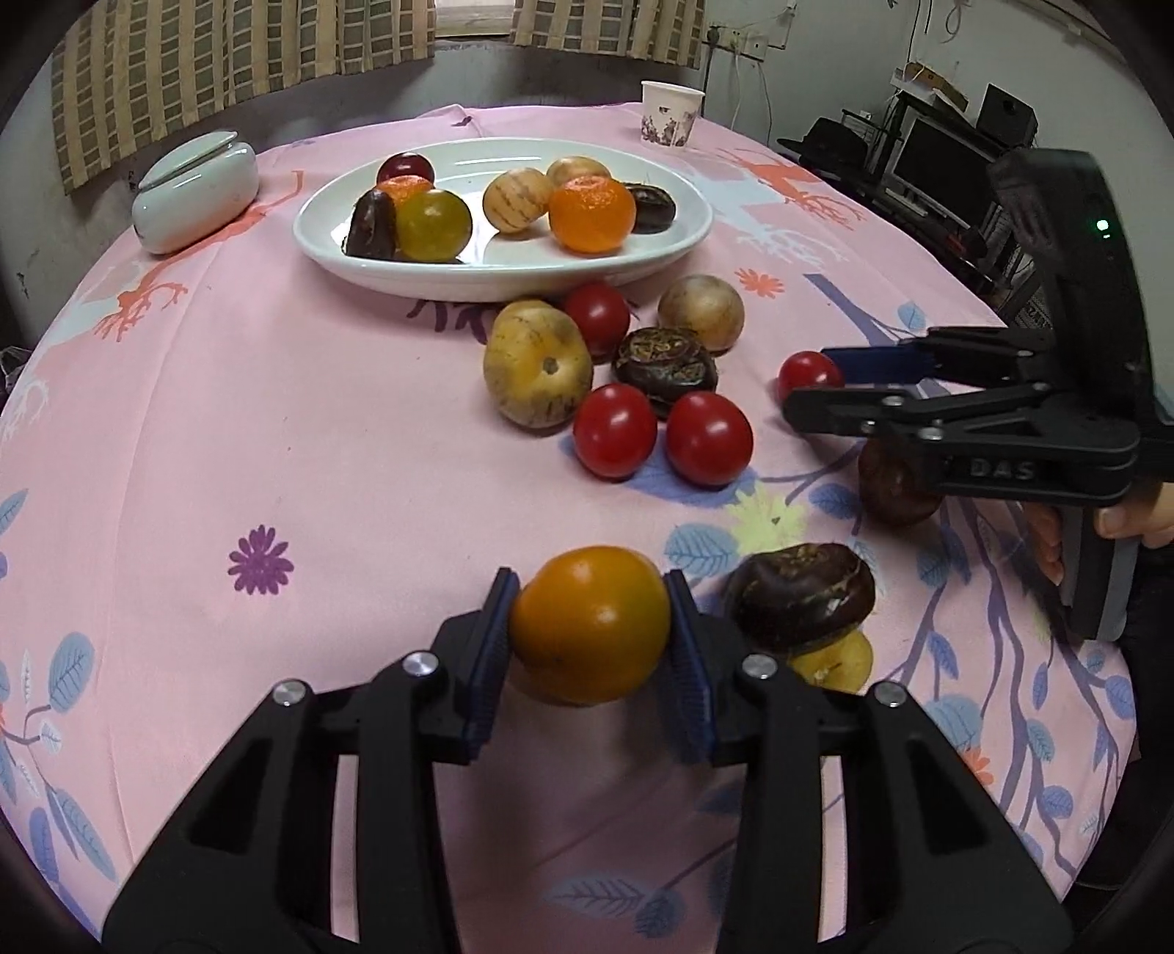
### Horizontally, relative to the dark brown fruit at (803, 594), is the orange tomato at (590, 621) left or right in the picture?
left

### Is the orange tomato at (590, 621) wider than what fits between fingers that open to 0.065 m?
No.

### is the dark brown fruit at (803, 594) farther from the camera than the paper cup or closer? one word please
closer

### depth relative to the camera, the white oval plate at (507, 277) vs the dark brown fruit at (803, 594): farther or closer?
farther

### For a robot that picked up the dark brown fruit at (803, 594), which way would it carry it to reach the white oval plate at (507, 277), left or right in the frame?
left

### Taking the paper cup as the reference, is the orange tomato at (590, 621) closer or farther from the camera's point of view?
closer

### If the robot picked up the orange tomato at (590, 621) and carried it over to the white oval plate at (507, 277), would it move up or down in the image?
up

